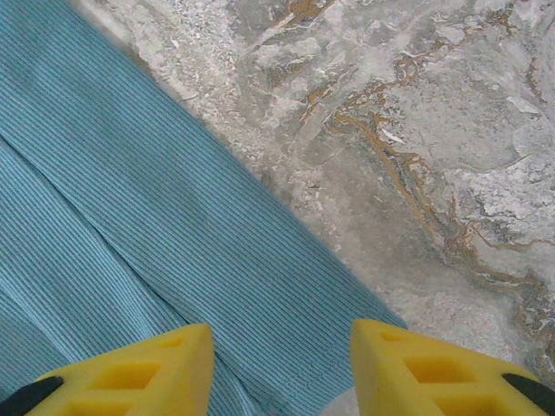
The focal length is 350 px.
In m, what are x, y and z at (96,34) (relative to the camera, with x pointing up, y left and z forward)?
(0.067, 0.070, 0.135)

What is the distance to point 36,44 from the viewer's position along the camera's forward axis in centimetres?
13.4

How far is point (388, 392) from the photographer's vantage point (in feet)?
0.210

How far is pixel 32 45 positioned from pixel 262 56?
0.088 m

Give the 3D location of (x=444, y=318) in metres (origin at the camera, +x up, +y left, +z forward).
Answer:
(-0.046, -0.070, 0.147)

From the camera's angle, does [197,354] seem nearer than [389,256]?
Yes

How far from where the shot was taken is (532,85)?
0.482 ft

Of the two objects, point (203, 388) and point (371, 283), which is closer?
point (203, 388)

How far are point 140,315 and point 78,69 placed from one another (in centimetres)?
9.8

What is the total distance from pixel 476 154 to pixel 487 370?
0.107 m

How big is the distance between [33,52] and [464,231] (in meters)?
0.186

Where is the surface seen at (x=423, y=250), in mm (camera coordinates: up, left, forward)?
(-18, -60, 146)

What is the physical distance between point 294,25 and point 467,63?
73 millimetres

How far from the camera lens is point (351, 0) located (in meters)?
0.141

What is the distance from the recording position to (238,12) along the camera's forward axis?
139 millimetres

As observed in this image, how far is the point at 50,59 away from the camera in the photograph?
0.442 feet

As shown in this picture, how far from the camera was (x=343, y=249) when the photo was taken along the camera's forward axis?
14.4 centimetres

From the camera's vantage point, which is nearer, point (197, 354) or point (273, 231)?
point (197, 354)

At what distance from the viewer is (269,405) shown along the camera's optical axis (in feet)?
0.452

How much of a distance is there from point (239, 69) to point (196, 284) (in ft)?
0.283

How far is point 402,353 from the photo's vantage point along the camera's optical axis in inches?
2.82
